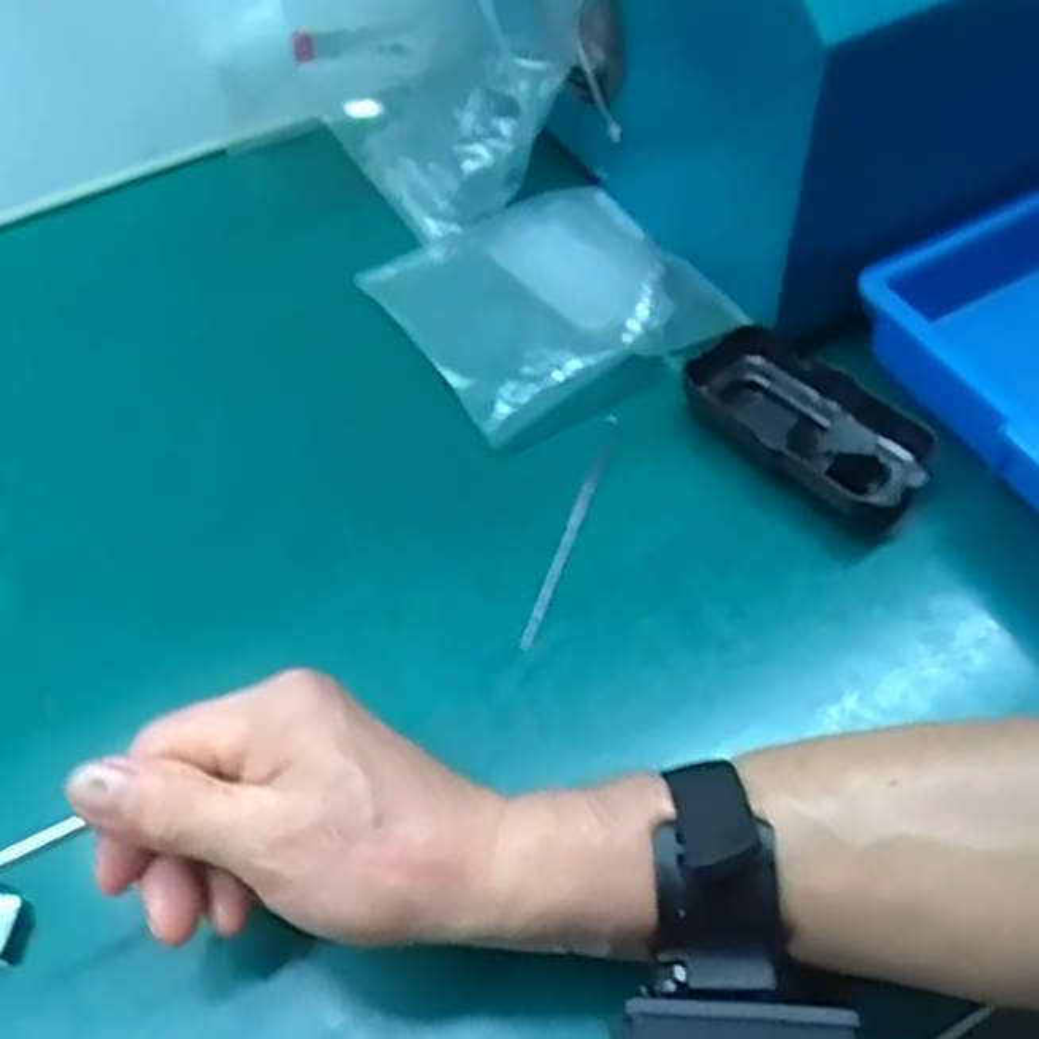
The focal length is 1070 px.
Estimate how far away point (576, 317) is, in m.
0.51
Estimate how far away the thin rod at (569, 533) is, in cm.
46.0
